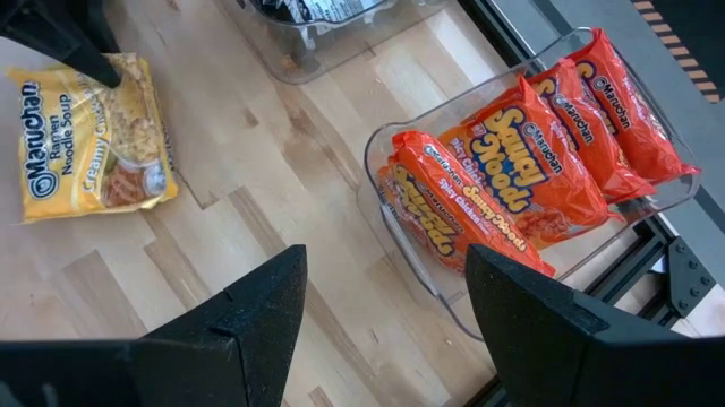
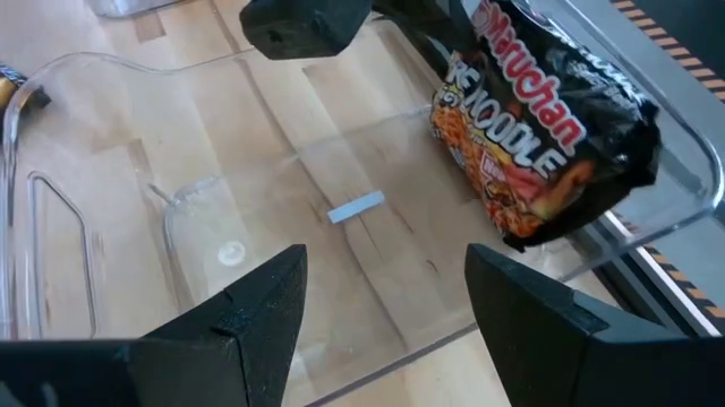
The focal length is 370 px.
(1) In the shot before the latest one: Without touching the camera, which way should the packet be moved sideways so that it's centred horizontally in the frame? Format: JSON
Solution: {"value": "right"}
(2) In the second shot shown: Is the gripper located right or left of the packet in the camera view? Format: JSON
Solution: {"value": "left"}
